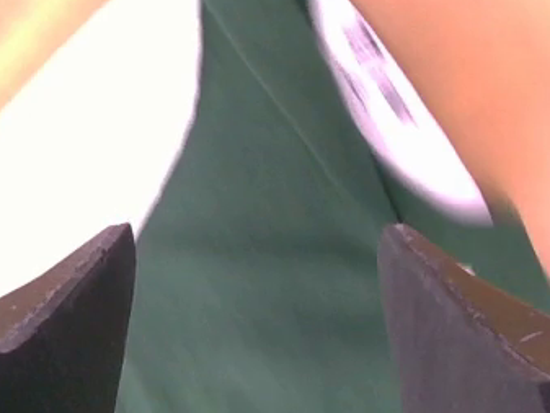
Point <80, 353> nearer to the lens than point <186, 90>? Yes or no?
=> Yes
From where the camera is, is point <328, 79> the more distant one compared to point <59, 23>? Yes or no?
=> No
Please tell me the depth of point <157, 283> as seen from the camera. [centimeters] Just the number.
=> 32.2
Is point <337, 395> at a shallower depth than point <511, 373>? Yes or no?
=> No
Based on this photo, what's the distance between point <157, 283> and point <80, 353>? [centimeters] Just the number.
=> 21.4
